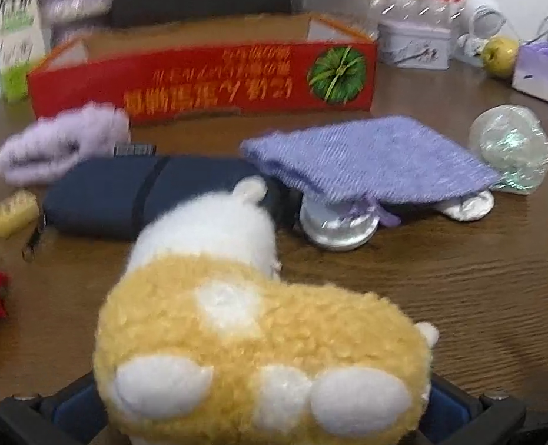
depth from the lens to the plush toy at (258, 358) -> About 9.9 centimeters
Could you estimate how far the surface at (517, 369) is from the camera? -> About 15.6 centimeters
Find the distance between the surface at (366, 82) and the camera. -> About 40.3 centimeters
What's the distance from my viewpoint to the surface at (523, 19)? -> About 70.2 centimeters
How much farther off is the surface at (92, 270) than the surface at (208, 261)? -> About 8.6 centimeters
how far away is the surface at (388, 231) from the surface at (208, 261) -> About 14.0 centimeters
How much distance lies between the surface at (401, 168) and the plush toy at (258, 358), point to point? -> About 17.9 centimeters
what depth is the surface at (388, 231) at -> About 23.8 centimeters
